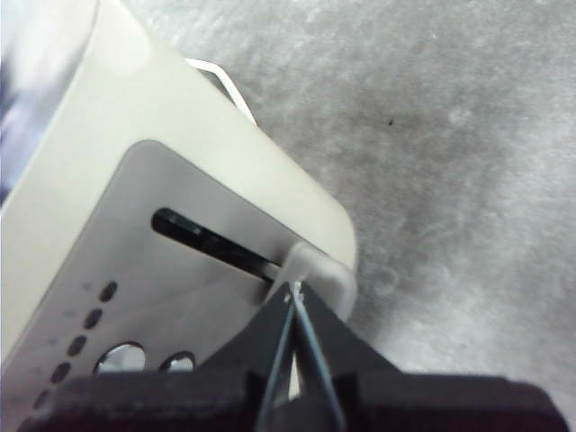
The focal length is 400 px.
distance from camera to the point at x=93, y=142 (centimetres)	9.1
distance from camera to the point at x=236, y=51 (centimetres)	36.5
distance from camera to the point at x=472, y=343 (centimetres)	18.1
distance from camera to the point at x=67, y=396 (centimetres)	5.4
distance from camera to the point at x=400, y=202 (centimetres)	22.5
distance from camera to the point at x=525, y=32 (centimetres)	22.4
